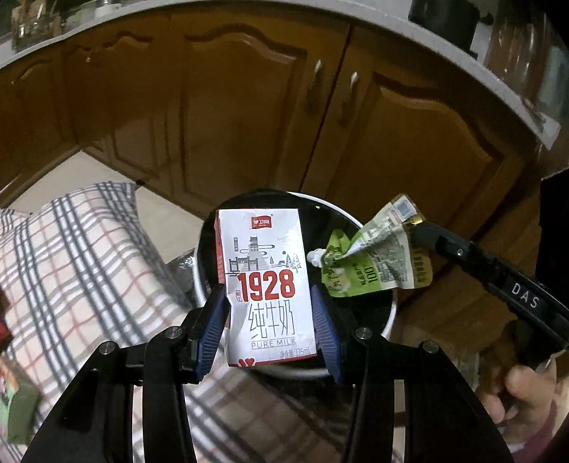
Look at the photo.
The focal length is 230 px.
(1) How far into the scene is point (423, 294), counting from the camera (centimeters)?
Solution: 64.8
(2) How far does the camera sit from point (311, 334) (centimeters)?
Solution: 11.4
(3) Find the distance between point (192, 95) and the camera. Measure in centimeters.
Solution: 50.3
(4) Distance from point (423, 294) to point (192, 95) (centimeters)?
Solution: 89.7
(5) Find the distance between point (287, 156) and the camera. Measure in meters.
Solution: 0.531
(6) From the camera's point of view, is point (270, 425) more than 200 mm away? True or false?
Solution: False
